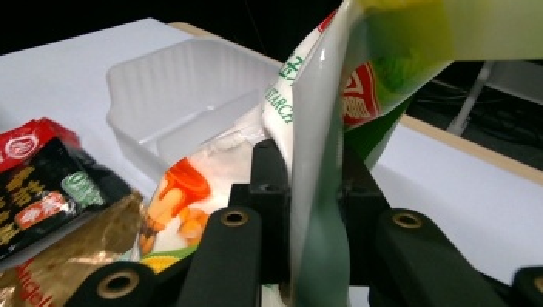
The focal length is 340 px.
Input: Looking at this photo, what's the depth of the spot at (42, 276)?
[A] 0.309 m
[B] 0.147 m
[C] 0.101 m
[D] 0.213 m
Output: D
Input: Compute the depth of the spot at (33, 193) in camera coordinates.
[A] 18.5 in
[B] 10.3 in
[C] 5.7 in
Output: B
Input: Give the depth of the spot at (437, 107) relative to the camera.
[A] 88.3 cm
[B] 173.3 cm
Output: B
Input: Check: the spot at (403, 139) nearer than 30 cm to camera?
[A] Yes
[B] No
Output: B
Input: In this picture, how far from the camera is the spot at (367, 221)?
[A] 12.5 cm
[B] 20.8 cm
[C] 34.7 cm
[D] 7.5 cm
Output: D
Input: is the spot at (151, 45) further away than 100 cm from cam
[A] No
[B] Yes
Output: A
